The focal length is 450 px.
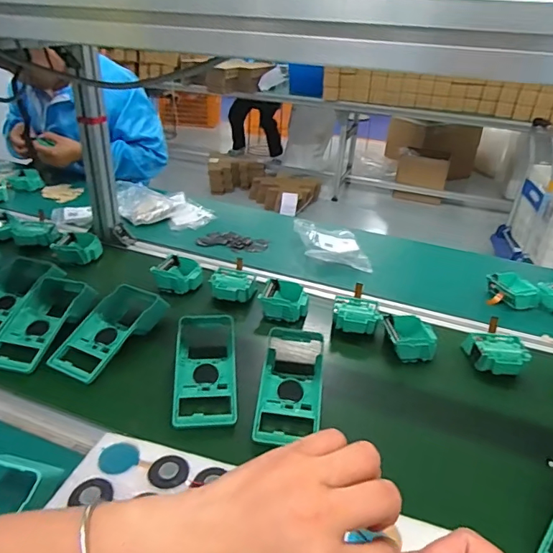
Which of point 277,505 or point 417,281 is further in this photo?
point 417,281

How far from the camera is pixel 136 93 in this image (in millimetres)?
1362

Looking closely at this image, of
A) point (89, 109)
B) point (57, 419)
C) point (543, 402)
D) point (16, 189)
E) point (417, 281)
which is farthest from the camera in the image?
point (16, 189)

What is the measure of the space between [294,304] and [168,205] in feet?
1.754

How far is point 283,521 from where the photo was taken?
0.213m

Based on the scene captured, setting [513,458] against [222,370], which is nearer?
[513,458]

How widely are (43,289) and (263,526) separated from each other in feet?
2.257

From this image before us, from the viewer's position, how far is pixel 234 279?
2.747 feet

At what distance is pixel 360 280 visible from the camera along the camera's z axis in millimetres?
955

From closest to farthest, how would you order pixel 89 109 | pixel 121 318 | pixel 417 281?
pixel 121 318, pixel 89 109, pixel 417 281

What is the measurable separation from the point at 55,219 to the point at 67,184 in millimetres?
335

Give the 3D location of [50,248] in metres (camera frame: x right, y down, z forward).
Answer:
(-0.481, -0.059, 0.952)

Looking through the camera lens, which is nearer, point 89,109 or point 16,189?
point 89,109

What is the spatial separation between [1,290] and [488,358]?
0.831 metres

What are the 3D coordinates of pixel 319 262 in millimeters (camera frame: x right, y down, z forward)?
(94, -31, 984)

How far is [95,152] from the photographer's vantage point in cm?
92.2

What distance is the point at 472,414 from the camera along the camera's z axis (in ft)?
1.992

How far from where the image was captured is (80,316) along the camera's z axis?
743 millimetres

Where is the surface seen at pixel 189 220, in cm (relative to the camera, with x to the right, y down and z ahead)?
(-22.0, -14.2, 114.1)

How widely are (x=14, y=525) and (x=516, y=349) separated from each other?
2.217 feet

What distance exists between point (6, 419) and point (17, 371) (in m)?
0.089

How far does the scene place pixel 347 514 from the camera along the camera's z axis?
21.4cm

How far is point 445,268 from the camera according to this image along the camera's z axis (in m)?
1.266
